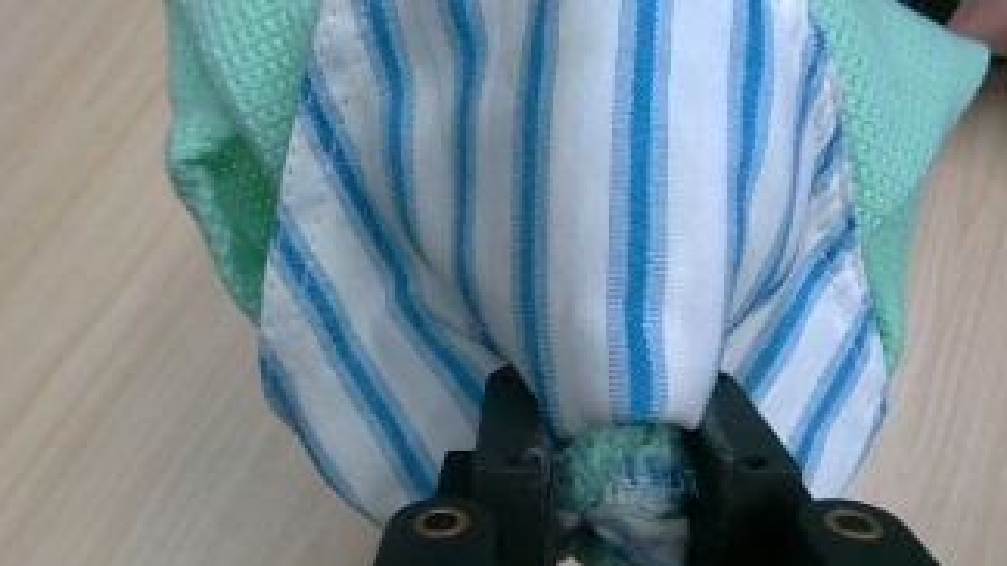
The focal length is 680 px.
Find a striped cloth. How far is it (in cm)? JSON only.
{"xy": [567, 203], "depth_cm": 7.9}
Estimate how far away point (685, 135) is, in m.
0.08
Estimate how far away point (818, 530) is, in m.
0.07
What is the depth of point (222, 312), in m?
0.25
